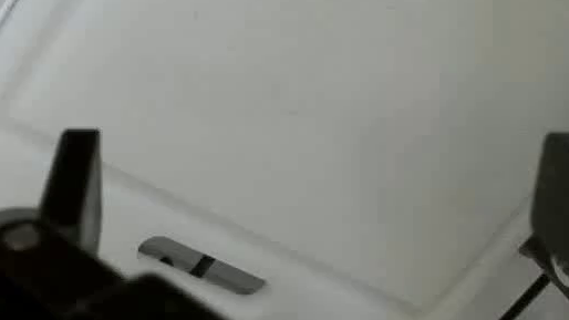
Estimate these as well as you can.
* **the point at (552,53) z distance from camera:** 388 millimeters
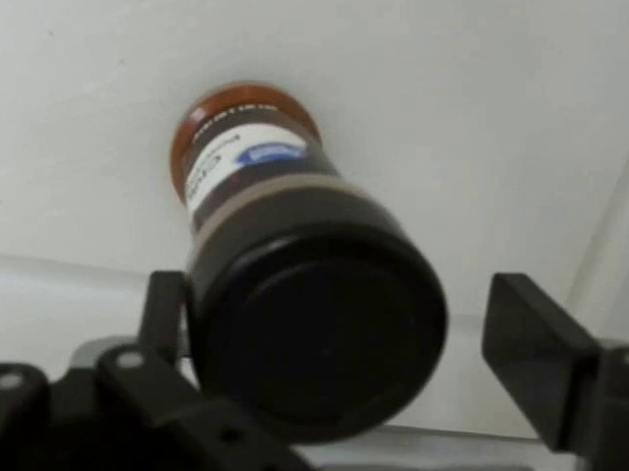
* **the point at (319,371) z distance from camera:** 157 millimeters
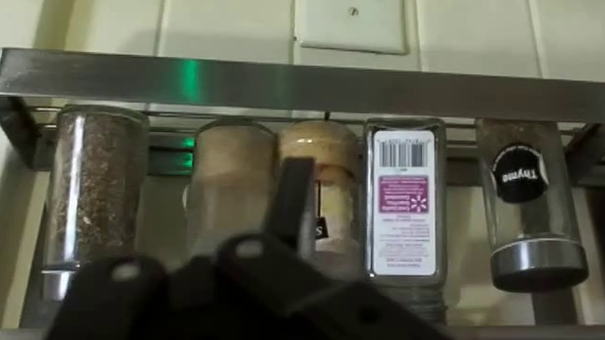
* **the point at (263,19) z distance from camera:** 448 millimeters
